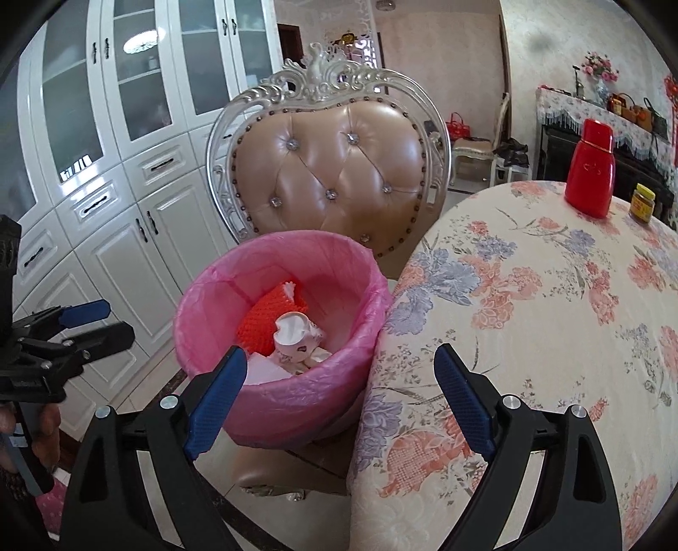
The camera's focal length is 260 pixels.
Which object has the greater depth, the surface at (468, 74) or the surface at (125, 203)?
The surface at (468, 74)
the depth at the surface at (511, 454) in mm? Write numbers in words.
Forty-six millimetres
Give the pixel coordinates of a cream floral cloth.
(530, 318)
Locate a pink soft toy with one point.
Not in view
